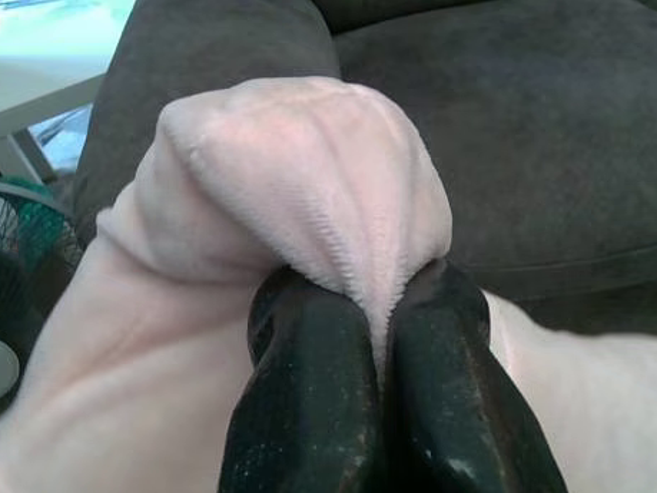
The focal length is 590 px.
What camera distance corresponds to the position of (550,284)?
60.7 cm

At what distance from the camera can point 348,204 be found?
0.274 ft

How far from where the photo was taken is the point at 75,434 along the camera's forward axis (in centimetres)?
12.6

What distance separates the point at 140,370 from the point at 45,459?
0.029 m

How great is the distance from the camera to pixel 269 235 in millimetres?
85

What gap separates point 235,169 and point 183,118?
0.017 m

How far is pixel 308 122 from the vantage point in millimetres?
93

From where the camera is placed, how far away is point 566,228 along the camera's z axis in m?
0.593

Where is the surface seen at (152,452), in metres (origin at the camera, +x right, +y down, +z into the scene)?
(-0.038, 0.044, 0.124)

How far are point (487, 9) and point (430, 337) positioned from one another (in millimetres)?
919

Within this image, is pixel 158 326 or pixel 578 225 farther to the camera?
pixel 578 225

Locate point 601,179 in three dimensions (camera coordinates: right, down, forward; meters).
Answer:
(0.285, -0.070, 0.604)

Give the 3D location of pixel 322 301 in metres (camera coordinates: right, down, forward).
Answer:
(-0.001, 0.007, 0.075)

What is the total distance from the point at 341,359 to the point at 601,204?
60.2 centimetres

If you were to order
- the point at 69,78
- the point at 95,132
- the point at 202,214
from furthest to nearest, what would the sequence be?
the point at 69,78 > the point at 95,132 > the point at 202,214

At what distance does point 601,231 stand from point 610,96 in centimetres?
17.6

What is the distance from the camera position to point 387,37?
863mm

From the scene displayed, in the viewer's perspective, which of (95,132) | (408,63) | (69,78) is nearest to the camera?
(95,132)

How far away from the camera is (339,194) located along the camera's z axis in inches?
3.31

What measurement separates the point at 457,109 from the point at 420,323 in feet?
2.130

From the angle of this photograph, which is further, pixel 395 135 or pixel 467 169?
pixel 467 169

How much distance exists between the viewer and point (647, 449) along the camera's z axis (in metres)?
0.155

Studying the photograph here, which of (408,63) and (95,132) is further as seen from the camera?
(408,63)
